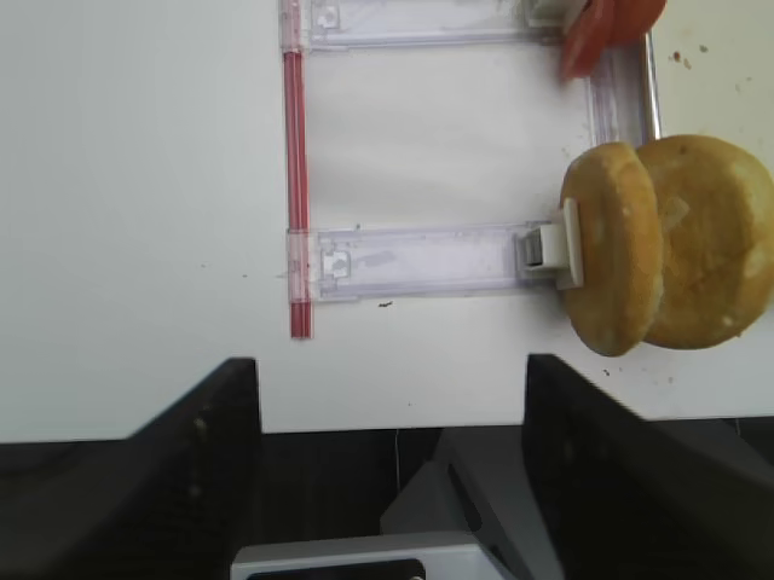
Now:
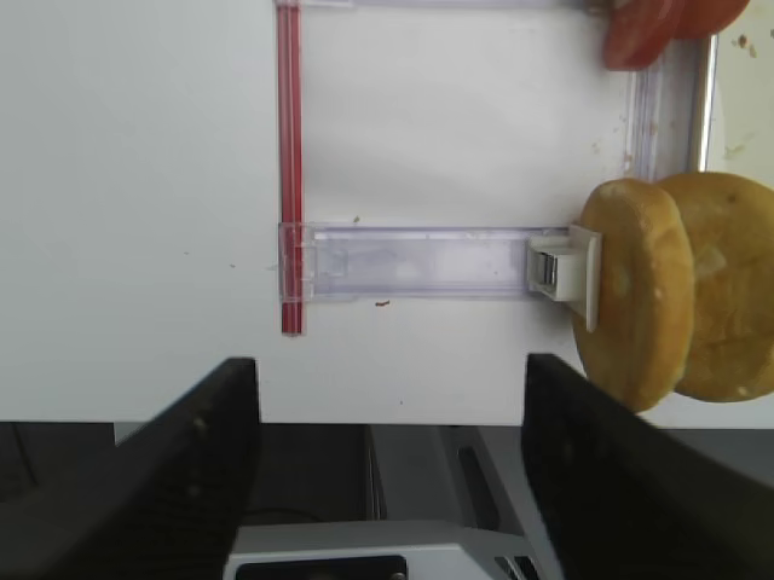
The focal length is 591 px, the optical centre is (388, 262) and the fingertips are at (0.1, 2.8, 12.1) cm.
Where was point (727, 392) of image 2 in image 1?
[713, 325]
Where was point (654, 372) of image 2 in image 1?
[635, 284]
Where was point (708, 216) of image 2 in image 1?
[666, 172]
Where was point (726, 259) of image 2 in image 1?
[688, 204]
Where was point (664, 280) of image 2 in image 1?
[629, 200]
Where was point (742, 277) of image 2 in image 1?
[704, 214]
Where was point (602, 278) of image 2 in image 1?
[582, 239]
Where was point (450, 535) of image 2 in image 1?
[466, 538]
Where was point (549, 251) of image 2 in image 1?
[534, 230]
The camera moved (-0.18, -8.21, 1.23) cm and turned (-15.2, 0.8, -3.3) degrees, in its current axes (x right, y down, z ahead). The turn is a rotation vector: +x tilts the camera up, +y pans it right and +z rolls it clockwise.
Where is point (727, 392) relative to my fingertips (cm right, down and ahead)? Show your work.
Same point in image 1: (713, 325)
Lens distortion: small
Without the rotation = (713, 325) rotated by (15.2, -0.8, 3.3) degrees = (704, 186)
Disparity in y = 186 − 392 = -206 px
Pixels from centre = 186 − 262 = -76 px
Depth = (focal length × move down − pixels from centre × move ahead) / disparity = (591 × (-8.21) − (-76) × 1.23) / (-206) = (-4852.11 − (-93.48)) / (-206) = -4758.63 / (-206) = 23.1 cm
Right of the camera ≈ 13.1 cm
Down from the camera ≈ 5.0 cm
Offset = (right, down, depth) − fingertips = (13.1, 5.0, 23.1) − (0.1, 2.8, 12.1) = (13.0, 2.2, 11.0) cm
Between the fingers? no
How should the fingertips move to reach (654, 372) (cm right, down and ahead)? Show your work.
Same point in image 1: (635, 284)
Lens distortion: small
Without the rotation = (635, 284) rotated by (15.2, -0.8, 3.3) degrees = (634, 140)
Disparity in y = 140 − 372 = -232 px
Pixels from centre = 140 − 262 = -122 px
Depth = (focal length × move down − pixels from centre × move ahead) / disparity = (591 × (-8.21) − (-122) × 1.23) / (-232) = (-4852.11 − (-150.06)) / (-232) = -4702.05 / (-232) = 20.3 cm
Right of the camera = (x − centre x) × depth / focal length = (654 − 388) × 20.3 / 591 = 9.1 cm
Down from the camera = (y − centre y) × depth / focal length = (372 − 262) × 20.3 / 591 = 3.8 cm
Offset = (right, down, depth) − fingertips = (9.1, 3.8, 20.3) − (0.1, 2.8, 12.1) = (9.0, 1.0, 8.2) cm
Between the fingers? no
